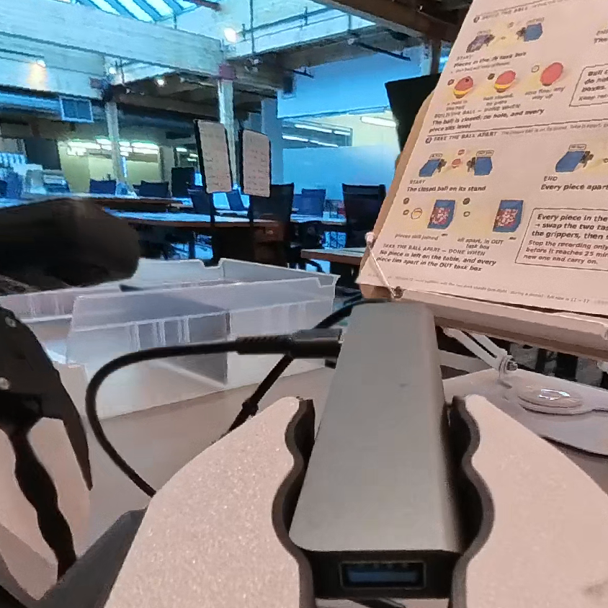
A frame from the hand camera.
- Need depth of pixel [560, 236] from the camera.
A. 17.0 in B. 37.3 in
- A.
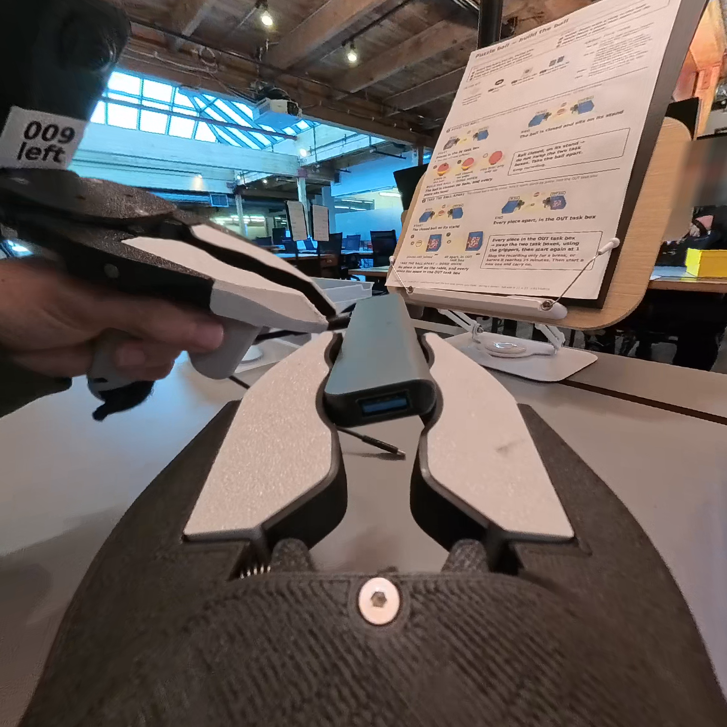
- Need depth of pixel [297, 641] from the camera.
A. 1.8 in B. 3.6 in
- A.
